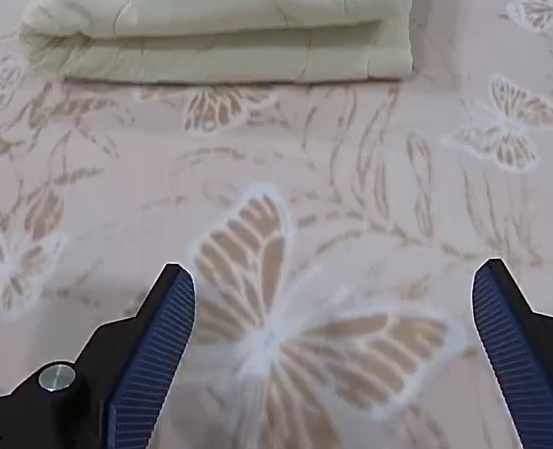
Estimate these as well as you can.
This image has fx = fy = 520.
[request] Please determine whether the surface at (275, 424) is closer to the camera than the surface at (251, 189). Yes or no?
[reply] yes
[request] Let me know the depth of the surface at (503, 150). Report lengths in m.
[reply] 0.275 m
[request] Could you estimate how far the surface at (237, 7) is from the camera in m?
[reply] 0.269 m
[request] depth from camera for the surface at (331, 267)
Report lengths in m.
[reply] 0.247 m
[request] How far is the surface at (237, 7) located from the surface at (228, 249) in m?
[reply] 0.132 m
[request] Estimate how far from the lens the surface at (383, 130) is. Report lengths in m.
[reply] 0.292 m
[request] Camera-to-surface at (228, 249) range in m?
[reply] 0.258 m
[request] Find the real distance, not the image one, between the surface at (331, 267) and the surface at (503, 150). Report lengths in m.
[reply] 0.123 m
